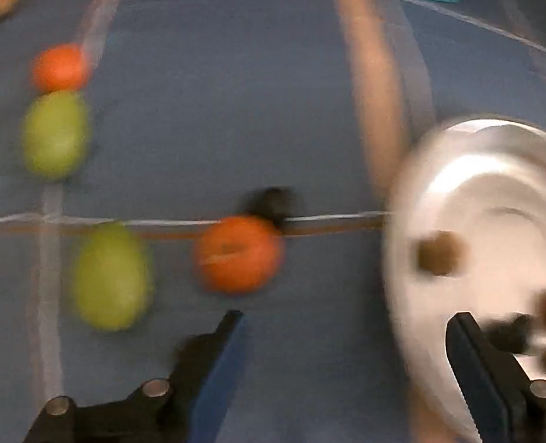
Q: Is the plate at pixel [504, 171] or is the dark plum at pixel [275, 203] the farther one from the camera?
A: The plate is the farther one.
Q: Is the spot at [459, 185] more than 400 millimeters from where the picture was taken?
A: No
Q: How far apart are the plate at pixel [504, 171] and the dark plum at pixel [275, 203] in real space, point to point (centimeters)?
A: Somewhere around 18 centimeters.
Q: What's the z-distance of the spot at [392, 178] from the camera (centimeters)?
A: Somewhere near 21 centimeters.
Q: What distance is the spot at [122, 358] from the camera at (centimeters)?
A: It's 16 centimeters away.
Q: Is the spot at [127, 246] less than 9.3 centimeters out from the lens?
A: No
